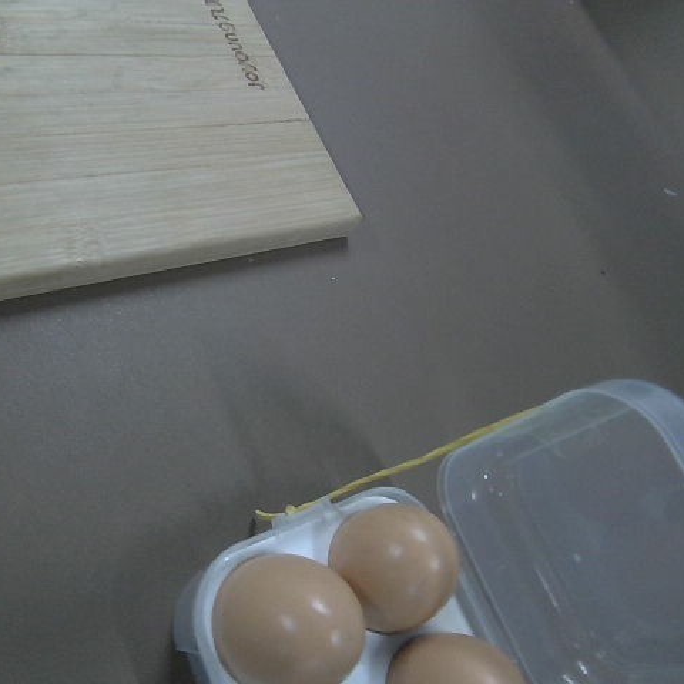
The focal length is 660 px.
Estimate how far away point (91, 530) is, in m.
0.235
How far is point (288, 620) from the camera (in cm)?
19.2
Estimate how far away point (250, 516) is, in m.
0.261
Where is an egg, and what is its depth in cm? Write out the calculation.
Position in the image: (285, 619)
Opposite edges: (213, 619), (361, 619)
Size in the image = 361 − 213 = 148 px
Actual size ≈ 4.5 cm
Depth = focal length × actual size ÷ size in the image = 660 × 4.5 ÷ 148 = 20.1 cm
